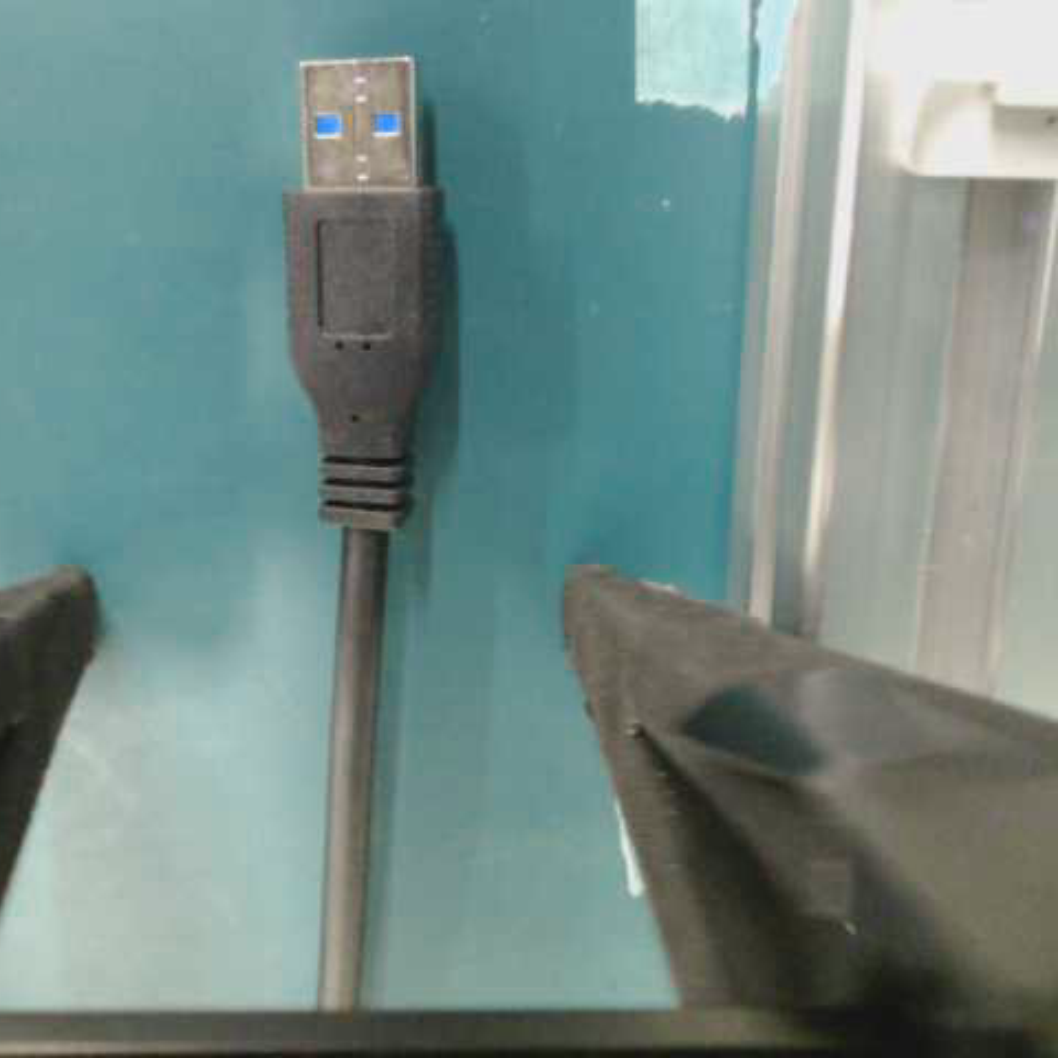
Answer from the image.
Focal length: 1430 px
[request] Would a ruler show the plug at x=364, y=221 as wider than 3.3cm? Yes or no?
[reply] no
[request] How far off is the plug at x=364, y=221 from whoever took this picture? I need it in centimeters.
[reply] 14.4cm
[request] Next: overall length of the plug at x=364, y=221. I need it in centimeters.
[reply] 4.8cm
